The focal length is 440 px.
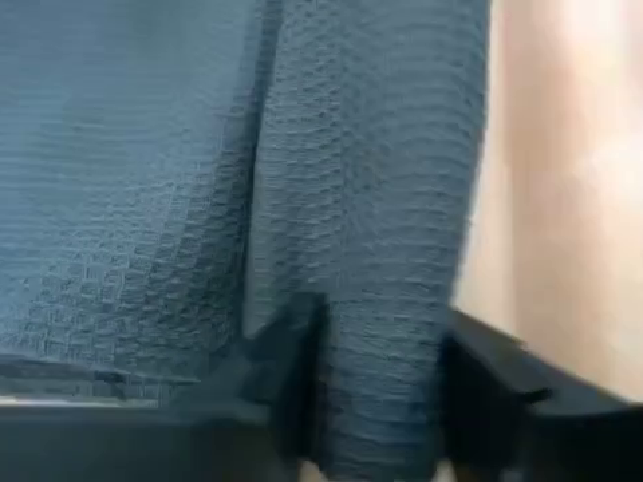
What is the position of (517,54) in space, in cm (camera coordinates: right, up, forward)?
(7.5, 7.2, 16.6)

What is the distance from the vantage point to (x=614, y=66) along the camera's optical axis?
0.550 ft

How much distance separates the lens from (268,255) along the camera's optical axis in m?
0.110

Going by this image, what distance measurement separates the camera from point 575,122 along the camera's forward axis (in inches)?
6.24

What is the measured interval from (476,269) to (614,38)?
117 mm

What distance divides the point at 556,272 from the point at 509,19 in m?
0.103

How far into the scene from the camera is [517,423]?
62 millimetres

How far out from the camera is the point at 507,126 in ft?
0.511

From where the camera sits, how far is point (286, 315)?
91mm

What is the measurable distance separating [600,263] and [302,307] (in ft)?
0.354

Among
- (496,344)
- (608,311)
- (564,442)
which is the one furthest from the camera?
(608,311)

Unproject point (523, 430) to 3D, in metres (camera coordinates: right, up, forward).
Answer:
(0.029, -0.027, 0.061)

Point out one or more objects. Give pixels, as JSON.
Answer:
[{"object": "rolled ridge", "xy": [373, 201]}]

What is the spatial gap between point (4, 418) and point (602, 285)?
0.517 ft

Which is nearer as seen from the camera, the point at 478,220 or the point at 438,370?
the point at 438,370

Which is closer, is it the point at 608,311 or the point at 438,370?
the point at 438,370

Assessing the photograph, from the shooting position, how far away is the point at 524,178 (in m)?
0.150

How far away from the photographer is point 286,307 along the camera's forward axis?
98 mm
